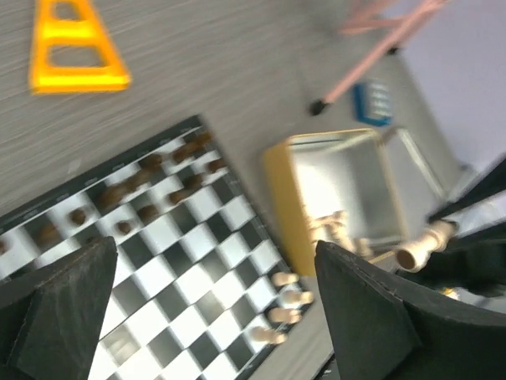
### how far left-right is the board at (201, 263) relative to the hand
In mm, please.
Around 17 millimetres left.

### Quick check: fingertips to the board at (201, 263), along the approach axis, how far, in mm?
The board at (201, 263) is 124 millimetres ahead.

